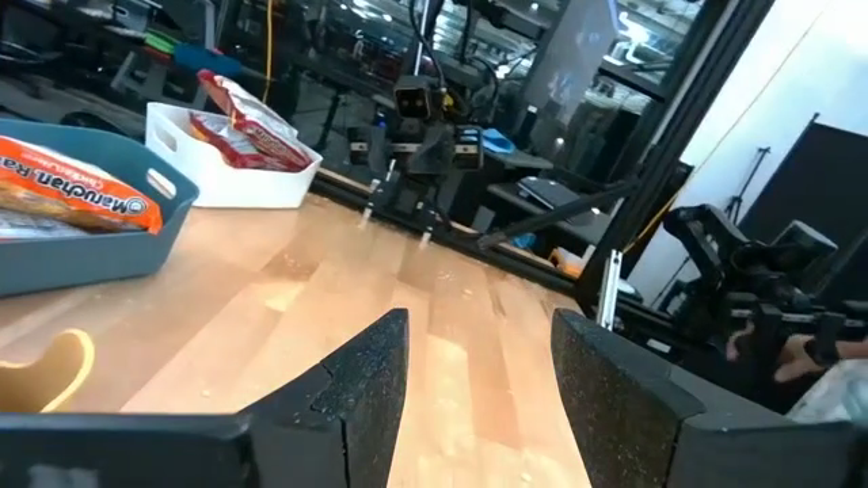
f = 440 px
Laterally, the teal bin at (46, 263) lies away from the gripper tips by 27.9 centimetres to the left.
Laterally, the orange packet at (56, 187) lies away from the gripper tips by 26.8 centimetres to the left.
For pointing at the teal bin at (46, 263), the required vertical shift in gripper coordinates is down.
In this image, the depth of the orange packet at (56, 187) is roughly 29.2 centimetres.
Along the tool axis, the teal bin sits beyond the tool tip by 17.8 centimetres.
